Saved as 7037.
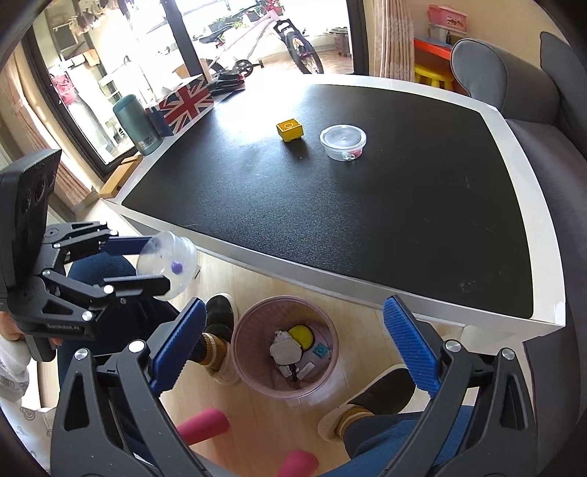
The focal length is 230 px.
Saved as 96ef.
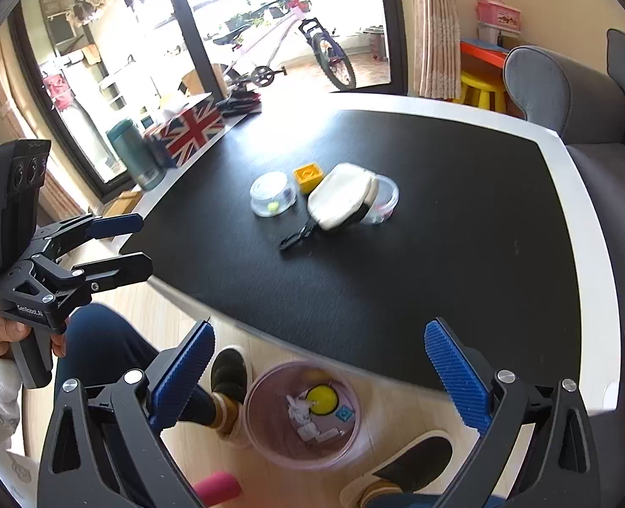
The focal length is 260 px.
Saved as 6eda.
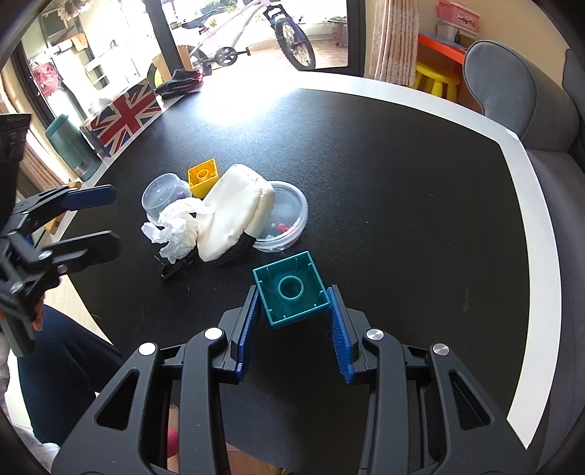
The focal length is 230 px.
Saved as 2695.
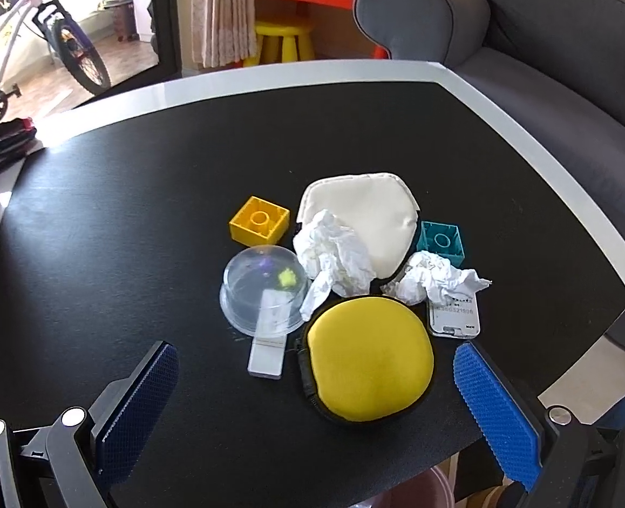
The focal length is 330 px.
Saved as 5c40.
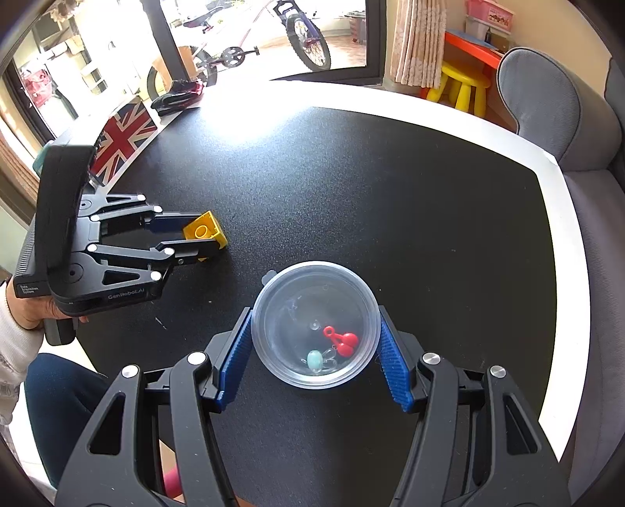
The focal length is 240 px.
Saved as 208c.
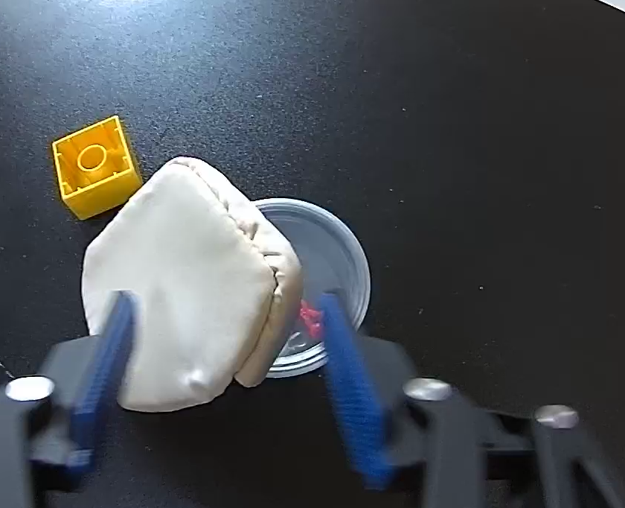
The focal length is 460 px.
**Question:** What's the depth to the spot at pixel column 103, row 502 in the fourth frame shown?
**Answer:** That's 40 mm.

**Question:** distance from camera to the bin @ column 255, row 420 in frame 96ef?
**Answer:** The camera is 411 mm from the bin @ column 255, row 420 in frame 96ef.

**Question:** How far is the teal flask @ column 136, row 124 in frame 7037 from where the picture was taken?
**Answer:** Around 367 mm.

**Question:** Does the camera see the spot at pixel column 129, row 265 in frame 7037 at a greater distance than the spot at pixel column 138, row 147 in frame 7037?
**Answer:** No

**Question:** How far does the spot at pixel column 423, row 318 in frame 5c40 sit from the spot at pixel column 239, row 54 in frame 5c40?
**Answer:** My estimate is 1575 mm.

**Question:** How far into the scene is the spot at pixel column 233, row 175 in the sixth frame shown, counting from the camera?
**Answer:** Roughly 188 mm.

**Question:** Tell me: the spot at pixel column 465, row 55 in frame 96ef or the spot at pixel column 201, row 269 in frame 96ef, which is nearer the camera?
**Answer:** The spot at pixel column 201, row 269 in frame 96ef, it seems.

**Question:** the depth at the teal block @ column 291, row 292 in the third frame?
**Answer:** The teal block @ column 291, row 292 in the third frame sits about 114 mm away.

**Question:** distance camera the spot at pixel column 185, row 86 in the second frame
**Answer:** Looks like 1272 mm.

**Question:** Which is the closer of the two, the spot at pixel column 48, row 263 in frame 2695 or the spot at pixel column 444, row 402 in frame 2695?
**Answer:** That's the spot at pixel column 444, row 402 in frame 2695.

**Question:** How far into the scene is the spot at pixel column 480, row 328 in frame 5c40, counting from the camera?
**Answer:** 150 mm from the camera.

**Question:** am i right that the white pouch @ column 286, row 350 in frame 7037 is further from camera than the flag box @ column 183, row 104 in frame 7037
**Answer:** Yes

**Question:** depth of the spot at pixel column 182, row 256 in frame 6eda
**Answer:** Its depth is about 169 mm.

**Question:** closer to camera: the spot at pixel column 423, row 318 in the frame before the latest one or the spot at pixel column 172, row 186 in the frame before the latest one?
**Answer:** Looks like the spot at pixel column 423, row 318 in the frame before the latest one.

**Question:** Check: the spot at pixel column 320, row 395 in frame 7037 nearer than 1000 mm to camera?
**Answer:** Yes

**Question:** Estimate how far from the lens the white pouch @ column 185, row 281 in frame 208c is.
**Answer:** It's about 127 mm away.

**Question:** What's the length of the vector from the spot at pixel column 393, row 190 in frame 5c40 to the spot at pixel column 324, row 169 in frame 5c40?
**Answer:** 74 mm

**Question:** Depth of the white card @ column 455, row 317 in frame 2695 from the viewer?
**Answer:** Roughly 212 mm from the viewpoint.

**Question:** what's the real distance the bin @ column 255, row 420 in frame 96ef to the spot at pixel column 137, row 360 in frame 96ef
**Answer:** Around 252 mm, point to point.

